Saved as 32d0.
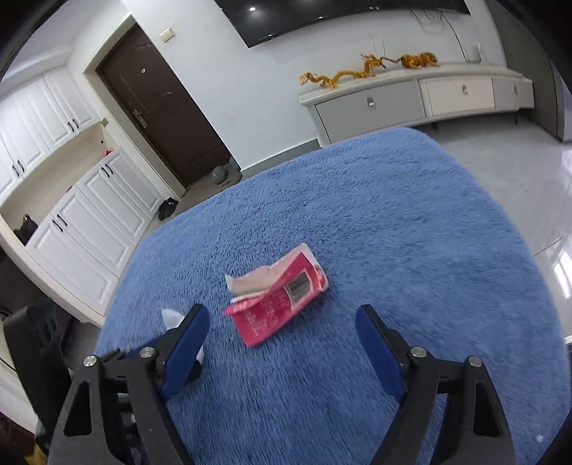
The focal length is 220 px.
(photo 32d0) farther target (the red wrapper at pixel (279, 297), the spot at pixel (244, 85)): The spot at pixel (244, 85)
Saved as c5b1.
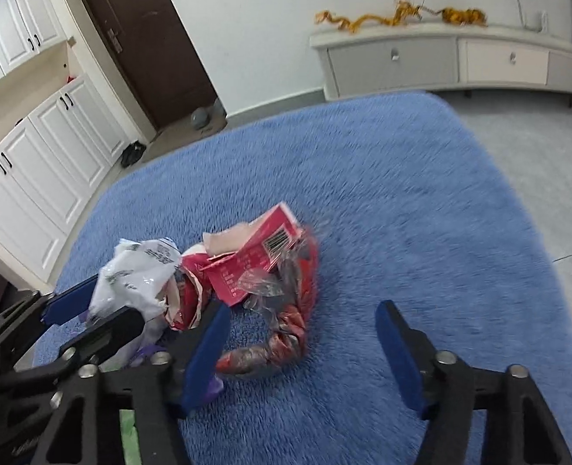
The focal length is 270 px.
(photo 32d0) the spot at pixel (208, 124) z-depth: 1744mm
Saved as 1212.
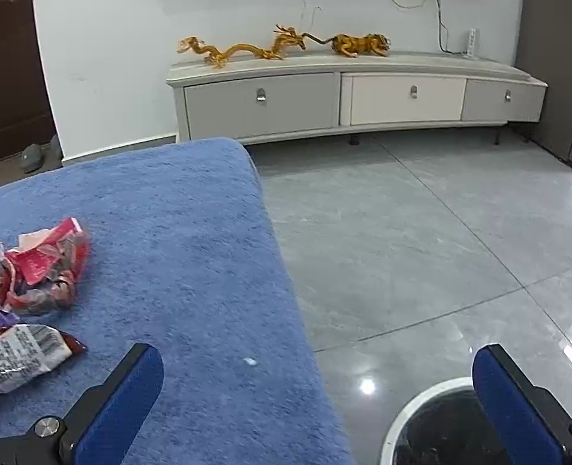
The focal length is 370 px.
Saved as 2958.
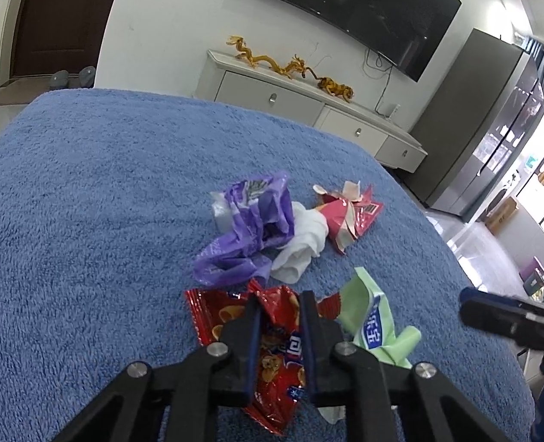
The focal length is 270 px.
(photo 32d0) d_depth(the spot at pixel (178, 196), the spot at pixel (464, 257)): 2048mm
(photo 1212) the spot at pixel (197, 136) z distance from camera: 1307mm
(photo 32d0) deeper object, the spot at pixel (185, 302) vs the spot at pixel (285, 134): The spot at pixel (285, 134)
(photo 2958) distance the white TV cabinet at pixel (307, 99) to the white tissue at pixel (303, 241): 1289mm
